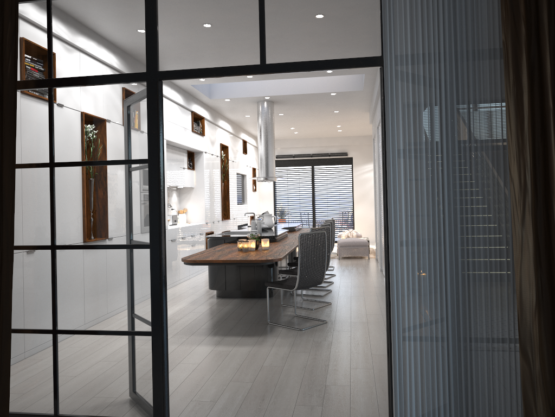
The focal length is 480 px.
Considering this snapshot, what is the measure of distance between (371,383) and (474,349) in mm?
1370

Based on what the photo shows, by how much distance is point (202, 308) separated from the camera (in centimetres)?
621

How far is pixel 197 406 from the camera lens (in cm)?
320

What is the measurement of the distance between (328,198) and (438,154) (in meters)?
13.1

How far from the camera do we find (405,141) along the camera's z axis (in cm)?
242

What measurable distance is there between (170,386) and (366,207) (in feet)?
39.6

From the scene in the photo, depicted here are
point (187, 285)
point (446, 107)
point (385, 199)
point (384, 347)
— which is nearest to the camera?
point (446, 107)

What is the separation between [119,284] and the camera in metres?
2.92

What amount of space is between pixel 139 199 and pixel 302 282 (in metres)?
2.60

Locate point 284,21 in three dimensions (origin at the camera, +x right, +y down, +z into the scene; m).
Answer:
(0.04, -1.01, 2.78)

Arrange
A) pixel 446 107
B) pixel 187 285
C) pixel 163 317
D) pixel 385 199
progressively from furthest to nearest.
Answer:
pixel 187 285, pixel 163 317, pixel 385 199, pixel 446 107

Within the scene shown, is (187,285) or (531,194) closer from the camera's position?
(531,194)

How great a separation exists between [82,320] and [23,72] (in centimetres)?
160

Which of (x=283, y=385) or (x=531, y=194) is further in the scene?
(x=283, y=385)

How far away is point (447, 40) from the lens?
7.84 ft

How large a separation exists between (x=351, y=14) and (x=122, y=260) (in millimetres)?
1974

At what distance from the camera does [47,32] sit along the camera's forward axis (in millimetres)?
3007

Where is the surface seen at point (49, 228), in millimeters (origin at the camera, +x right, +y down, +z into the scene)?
(-1423, 205, 2999)

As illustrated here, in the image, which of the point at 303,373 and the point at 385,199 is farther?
the point at 303,373

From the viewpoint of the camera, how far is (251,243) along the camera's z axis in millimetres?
5508

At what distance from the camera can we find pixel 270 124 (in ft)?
31.2

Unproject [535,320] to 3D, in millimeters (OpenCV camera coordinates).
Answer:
(1161, 558, 2164)

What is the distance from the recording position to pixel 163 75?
9.45 ft
